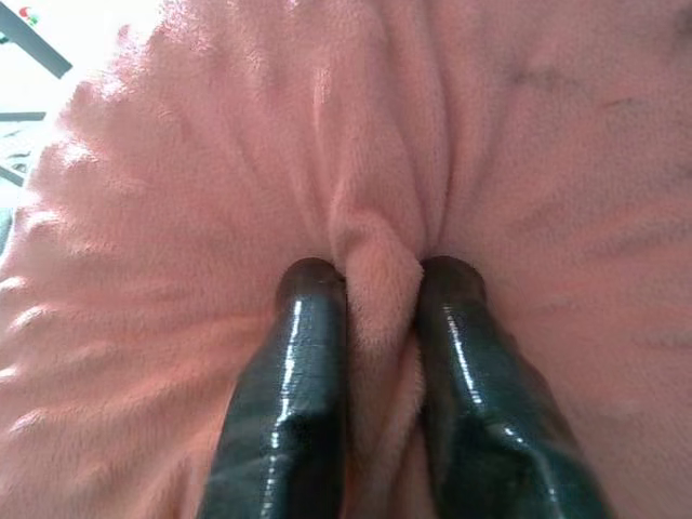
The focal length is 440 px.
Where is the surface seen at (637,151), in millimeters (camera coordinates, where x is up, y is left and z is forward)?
(22, -59, 91)

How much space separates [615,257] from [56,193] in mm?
134

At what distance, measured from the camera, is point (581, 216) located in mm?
92

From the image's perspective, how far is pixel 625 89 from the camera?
9.1 cm

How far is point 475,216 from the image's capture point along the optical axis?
95 mm

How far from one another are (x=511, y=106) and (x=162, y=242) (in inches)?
3.34

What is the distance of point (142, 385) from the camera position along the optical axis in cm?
9.9

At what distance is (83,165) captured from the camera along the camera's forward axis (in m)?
0.113

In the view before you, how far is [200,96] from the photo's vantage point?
0.106 m

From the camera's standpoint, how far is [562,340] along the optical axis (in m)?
0.089

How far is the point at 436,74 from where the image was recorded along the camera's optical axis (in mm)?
91

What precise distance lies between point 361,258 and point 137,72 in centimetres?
7.7

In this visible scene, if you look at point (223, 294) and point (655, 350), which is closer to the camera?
point (655, 350)

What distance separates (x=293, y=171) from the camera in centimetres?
9.8

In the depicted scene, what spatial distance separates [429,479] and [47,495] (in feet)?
0.263

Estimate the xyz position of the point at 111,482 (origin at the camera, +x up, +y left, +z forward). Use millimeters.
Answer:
(-46, 49, 91)

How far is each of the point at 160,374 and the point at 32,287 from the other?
0.043 metres

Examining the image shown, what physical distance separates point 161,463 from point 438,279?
68mm

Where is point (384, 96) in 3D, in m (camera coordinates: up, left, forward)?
(0.033, -0.007, 0.090)

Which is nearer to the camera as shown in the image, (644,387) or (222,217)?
(644,387)
